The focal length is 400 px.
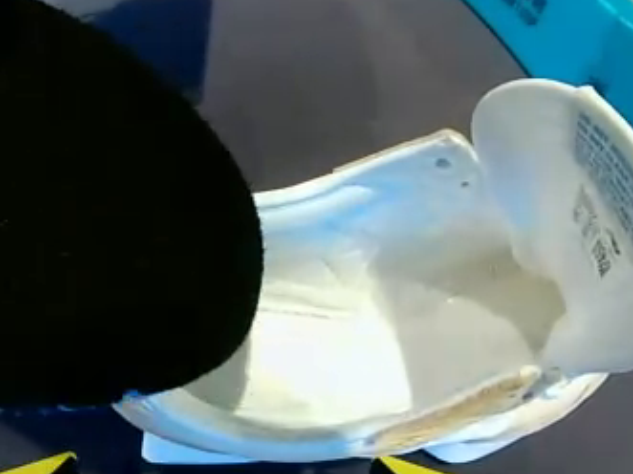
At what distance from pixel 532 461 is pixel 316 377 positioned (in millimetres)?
152

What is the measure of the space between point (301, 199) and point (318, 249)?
0.102 feet

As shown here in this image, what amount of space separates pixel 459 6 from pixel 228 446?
55.2 cm

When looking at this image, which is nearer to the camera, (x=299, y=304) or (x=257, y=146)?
(x=299, y=304)

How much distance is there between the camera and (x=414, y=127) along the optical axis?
294 millimetres

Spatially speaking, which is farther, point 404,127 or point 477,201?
point 404,127

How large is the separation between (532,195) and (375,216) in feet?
0.193

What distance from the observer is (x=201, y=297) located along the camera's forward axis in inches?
3.07

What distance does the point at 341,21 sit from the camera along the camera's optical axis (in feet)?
1.175

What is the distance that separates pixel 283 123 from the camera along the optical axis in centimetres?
27.1

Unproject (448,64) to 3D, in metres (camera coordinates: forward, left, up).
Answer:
(0.355, -0.134, 0.171)

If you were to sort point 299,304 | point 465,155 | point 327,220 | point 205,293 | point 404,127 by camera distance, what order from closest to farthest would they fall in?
point 205,293
point 465,155
point 327,220
point 299,304
point 404,127

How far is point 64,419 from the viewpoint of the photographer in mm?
154

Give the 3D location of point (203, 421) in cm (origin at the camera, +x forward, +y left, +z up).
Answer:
(9.5, 2.9, -4.8)

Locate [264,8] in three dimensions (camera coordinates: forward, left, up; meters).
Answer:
(0.353, 0.037, 0.229)

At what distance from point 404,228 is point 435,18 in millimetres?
372

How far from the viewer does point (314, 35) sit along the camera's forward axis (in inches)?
13.26

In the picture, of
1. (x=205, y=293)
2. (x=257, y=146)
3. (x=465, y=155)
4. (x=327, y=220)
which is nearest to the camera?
(x=205, y=293)

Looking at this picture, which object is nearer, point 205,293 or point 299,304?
point 205,293

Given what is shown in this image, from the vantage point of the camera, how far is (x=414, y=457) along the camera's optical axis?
17.6 centimetres

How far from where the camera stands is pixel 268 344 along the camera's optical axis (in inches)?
6.46

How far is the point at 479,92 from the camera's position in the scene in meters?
0.341
